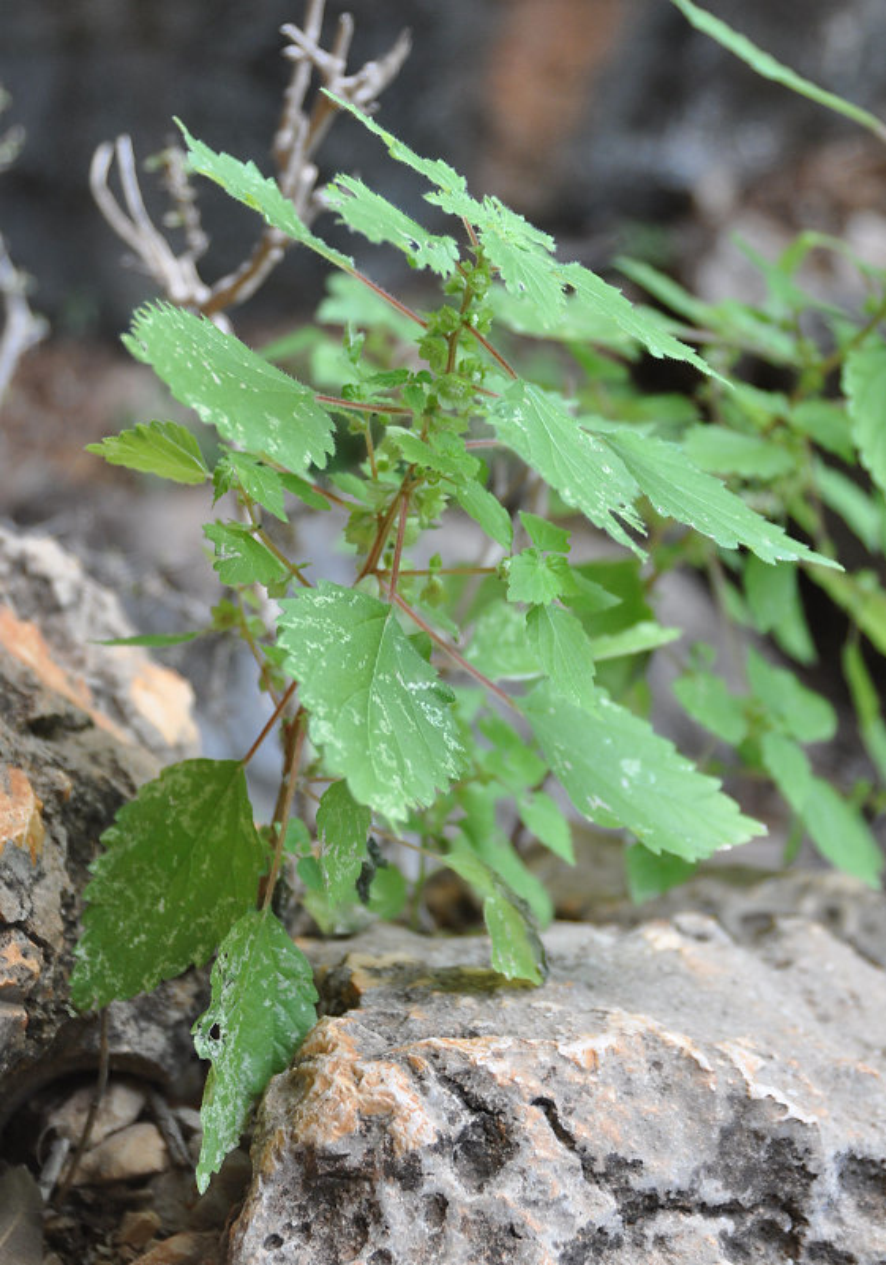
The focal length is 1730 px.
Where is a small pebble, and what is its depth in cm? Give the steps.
Position in the image: (123, 1156)
Endpoints: (75, 1175), (163, 1142)
Span in pixels = √((163 − 75)² + (1175 − 1142)²) = 94 px
Real span ≈ 1.8 cm
Depth = focal length × real span / span in pixels = 1730 × 1.8 / 94 = 33.1 cm
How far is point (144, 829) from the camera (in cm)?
31.5
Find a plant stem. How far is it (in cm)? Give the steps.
Position in the image: (285, 799)
Endpoints: (266, 908), (300, 708)
Span in pixels = √((300 − 266)² + (908 − 708)²) = 203 px
Real span ≈ 3.8 cm
Depth = focal length × real span / span in pixels = 1730 × 3.8 / 203 = 32.4 cm
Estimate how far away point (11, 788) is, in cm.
32.4
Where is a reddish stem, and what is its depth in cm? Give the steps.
Position in the image: (455, 654)
Endpoints: (392, 596), (517, 711)
Span in pixels = √((517 − 392)² + (711 − 596)²) = 170 px
Real span ≈ 3.1 cm
Depth = focal length × real span / span in pixels = 1730 × 3.1 / 170 = 31.5 cm
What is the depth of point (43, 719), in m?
0.358
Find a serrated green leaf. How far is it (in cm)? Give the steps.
Position in the image: (250, 1027)
Endpoints: (202, 1191), (275, 919)
Span in pixels = √((275 − 202)² + (1191 − 919)²) = 282 px
Real span ≈ 5.0 cm
Depth = focal length × real span / span in pixels = 1730 × 5.0 / 282 = 30.7 cm
